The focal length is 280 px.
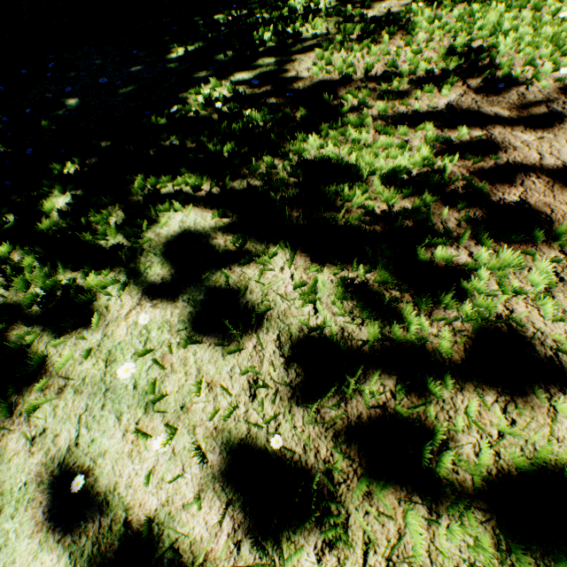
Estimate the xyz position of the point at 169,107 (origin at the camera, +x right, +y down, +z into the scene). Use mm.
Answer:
(-1244, -1922, 3098)

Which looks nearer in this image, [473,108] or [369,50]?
[473,108]

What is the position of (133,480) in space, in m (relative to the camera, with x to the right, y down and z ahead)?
(-0.68, 0.89, 1.29)

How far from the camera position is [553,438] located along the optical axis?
46.6 inches

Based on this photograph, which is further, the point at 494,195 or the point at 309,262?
the point at 494,195

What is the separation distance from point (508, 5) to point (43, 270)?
5.49 metres

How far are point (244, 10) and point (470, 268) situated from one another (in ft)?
18.4

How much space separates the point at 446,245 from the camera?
177cm

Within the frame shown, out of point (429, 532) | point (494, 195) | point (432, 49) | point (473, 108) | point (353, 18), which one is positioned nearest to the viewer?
point (429, 532)

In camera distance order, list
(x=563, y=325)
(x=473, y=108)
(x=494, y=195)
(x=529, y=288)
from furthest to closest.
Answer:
(x=473, y=108), (x=494, y=195), (x=529, y=288), (x=563, y=325)

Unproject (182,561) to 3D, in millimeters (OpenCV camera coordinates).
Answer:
(-408, 1116, 1140)

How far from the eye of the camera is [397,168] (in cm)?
212

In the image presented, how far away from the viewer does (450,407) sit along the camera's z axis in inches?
52.4

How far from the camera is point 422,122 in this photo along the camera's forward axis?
254cm

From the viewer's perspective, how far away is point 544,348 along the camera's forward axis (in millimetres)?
1420

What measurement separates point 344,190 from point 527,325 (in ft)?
4.51

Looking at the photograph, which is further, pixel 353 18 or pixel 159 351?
pixel 353 18

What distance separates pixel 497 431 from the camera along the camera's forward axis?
1.26m

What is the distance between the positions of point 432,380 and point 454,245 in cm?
89

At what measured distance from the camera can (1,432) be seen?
1452mm

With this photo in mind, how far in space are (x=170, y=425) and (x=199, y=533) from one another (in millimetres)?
445

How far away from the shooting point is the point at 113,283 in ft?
6.05

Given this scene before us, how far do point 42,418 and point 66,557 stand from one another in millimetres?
613
